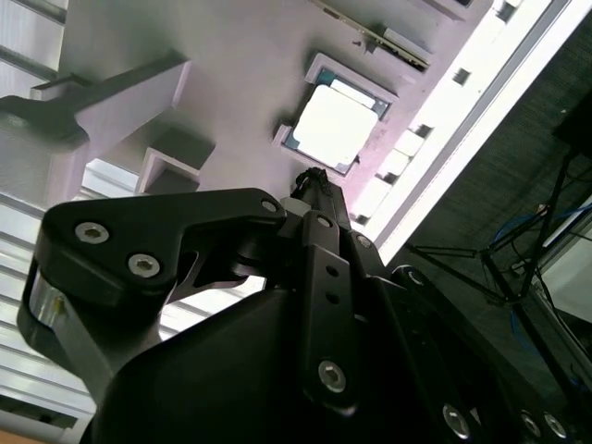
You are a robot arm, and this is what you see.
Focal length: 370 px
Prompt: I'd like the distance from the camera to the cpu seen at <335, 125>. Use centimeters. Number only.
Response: 22.8

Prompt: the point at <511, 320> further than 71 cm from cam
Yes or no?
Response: yes

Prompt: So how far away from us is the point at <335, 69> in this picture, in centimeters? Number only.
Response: 21.5

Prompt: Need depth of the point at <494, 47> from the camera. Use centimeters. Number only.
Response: 21.9

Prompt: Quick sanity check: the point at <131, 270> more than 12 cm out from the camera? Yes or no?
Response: no

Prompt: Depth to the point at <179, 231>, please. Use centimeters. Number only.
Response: 8.8

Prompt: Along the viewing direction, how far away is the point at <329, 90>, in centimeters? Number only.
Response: 21.7

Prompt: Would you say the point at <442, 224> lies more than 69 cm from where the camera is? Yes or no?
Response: yes

